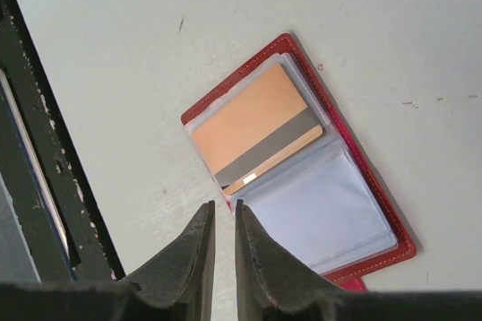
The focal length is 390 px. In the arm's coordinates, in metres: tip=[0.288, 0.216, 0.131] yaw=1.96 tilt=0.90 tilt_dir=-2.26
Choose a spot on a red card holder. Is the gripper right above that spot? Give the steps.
Red card holder: at (284, 46)
Where the gripper would land: (316, 175)
Gap right in the image ≈ -0.025 m
Gap up in the image ≈ 0.082 m
Image right, in the arm's axes = (cos(yaw), sin(yaw)) = (cos(1.96), sin(1.96)) = (-0.379, 0.925)
Image up, in the arm's axes = (-sin(yaw), cos(yaw)) = (-0.925, -0.379)
Move = gap right × image right + gap up × image up = -0.025 × (-0.379, 0.925) + 0.082 × (-0.925, -0.379) = (-0.066, -0.054) m
New position = tip + move = (0.288, 0.216) + (-0.066, -0.054) = (0.222, 0.162) m
Distance to move = √((-0.066)² + (-0.054)²) = 0.085 m
Lined up (within 0.02 m)? 0.085 ≥ 0.02, so no
